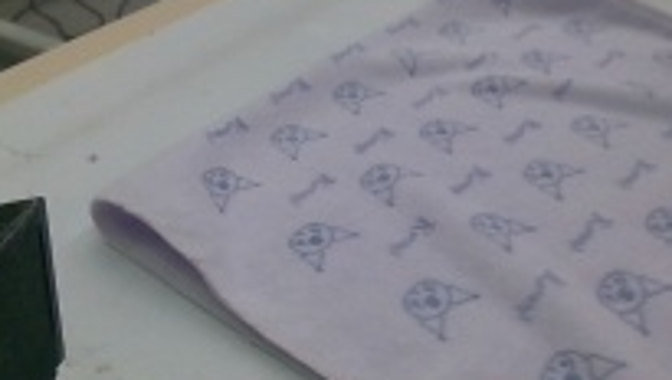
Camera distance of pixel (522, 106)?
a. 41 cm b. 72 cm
a.
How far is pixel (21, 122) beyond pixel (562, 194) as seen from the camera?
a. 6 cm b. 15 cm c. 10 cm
a.
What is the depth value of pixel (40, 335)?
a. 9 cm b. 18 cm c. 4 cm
a.
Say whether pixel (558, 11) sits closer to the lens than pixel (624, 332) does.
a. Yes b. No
b.
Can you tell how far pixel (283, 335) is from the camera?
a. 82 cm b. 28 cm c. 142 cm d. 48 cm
b.
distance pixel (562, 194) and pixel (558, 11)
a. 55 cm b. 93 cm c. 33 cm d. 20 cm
d.
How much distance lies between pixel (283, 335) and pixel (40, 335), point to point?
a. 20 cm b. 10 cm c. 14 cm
a.
